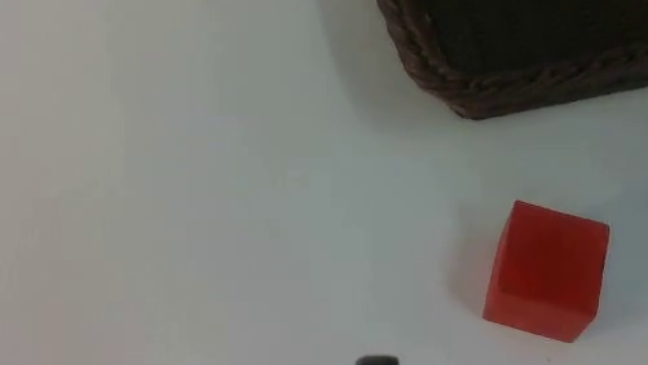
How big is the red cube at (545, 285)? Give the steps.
Actual span ≈ 6.5 cm
Edge pixels: (533, 333), (564, 214)
Span in the image = √((564 − 533)² + (333 − 214)²) = 123 px
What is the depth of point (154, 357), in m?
0.398
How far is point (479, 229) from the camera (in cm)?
44.1
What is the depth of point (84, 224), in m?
0.427
